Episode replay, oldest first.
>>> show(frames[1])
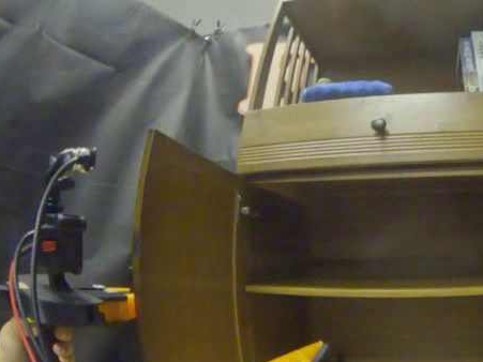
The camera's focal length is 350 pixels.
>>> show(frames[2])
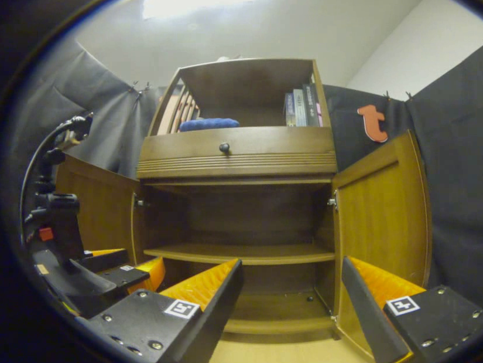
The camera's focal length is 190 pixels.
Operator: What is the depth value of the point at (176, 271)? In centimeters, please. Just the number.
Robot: 62.5
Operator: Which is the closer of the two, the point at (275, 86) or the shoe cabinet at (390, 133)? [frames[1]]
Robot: shoe cabinet at (390, 133)
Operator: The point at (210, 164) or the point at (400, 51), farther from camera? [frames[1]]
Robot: point at (400, 51)
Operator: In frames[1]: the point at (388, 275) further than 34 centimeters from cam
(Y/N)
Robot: Y.
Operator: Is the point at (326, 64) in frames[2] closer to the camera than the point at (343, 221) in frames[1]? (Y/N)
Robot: N.
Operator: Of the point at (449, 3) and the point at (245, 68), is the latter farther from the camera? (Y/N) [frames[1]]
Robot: Y.
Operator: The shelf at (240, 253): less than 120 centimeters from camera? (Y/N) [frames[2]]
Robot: Y.
